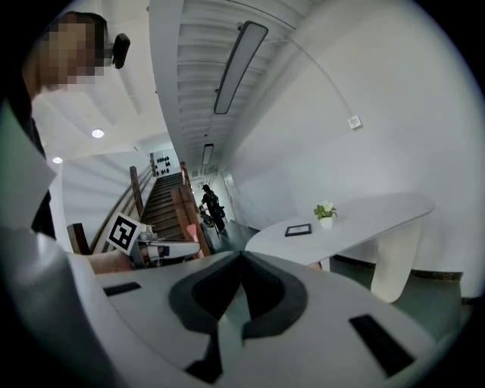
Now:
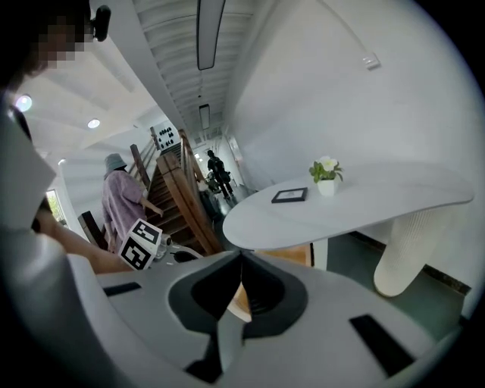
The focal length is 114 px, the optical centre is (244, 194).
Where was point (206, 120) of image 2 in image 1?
[207, 156]
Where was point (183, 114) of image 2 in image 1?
[188, 147]
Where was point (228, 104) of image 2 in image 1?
[229, 146]
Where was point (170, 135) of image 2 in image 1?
[167, 164]
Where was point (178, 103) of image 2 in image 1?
[185, 137]
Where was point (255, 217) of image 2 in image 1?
[275, 248]
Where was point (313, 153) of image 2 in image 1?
[306, 195]
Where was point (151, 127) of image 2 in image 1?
[151, 153]
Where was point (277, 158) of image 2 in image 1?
[273, 198]
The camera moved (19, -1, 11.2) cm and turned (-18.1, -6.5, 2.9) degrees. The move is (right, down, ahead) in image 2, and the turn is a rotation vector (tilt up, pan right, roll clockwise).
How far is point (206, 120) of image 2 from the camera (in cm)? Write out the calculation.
Same point in image 1: (207, 156)
Lens distortion: too large to triangulate
Estimated depth ≈ 242.6 cm
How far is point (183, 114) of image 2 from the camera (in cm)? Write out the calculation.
Same point in image 1: (188, 147)
Lens distortion: too large to triangulate
Estimated depth ≈ 216.1 cm
